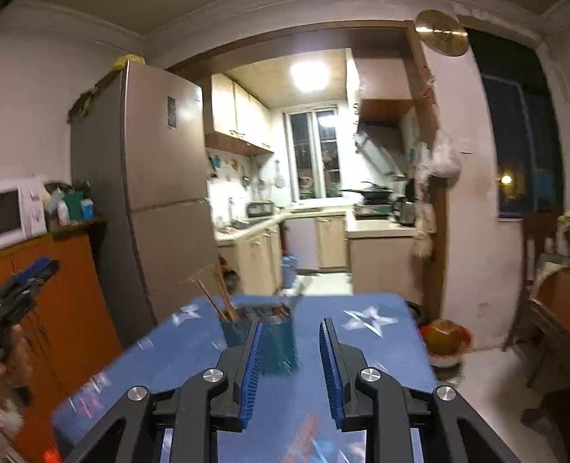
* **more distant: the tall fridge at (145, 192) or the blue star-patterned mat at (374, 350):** the tall fridge
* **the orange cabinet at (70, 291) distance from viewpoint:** 76.7 cm
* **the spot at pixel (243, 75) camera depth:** 221.9 cm
